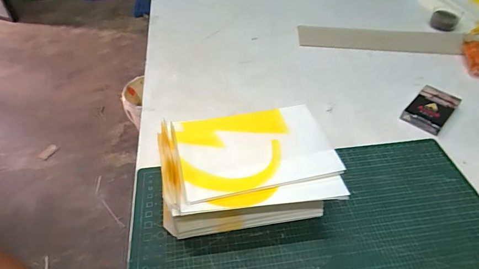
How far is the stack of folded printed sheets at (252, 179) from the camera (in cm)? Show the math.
Opposite edges: (162, 187), (344, 166)
Real size ~ 22.8 cm
Size in the image = sqrt((344 - 162)**2 + (187 - 166)**2) = 183 px
Focal length ~ 330 px
Distance from the camera = focal length * real size / size in the image = 330 * 22.8 / 183 = 41.1 cm
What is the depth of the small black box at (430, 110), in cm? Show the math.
Opposite edges: (399, 117), (461, 99)
Real size ~ 10.5 cm
Size in the image = sqrt((461 - 399)**2 + (117 - 99)**2) = 65 px
Distance from the camera = focal length * real size / size in the image = 330 * 10.5 / 65 = 53.3 cm
